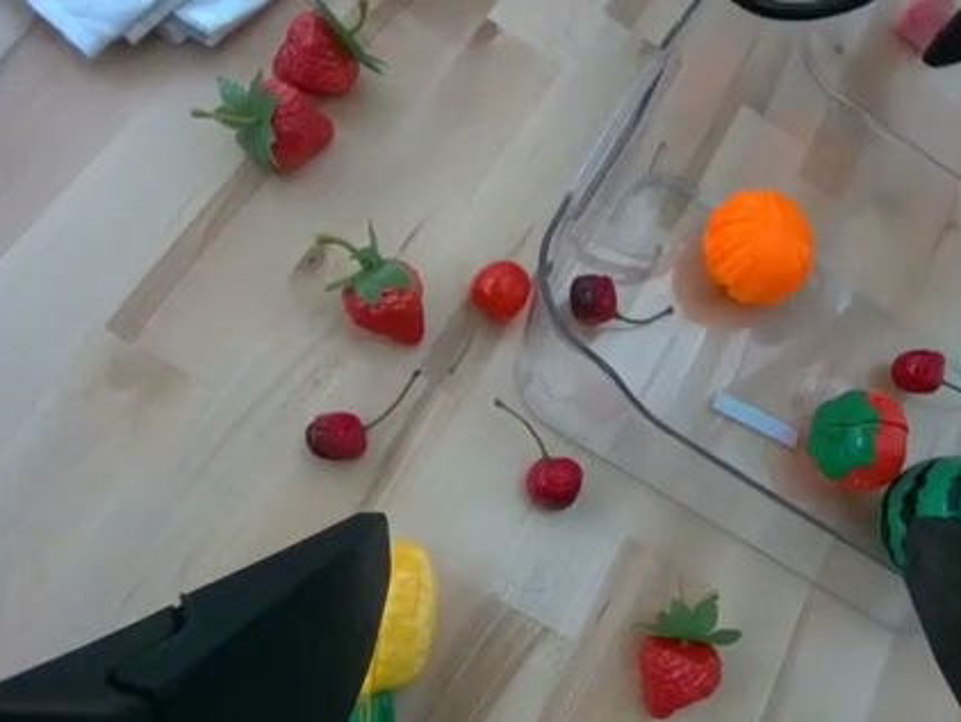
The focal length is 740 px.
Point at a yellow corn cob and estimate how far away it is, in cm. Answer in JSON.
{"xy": [408, 616], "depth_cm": 25.5}
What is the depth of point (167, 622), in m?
0.07
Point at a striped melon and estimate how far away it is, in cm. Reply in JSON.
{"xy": [955, 488], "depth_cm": 30.9}
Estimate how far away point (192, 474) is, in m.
0.28
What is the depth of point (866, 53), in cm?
45.7
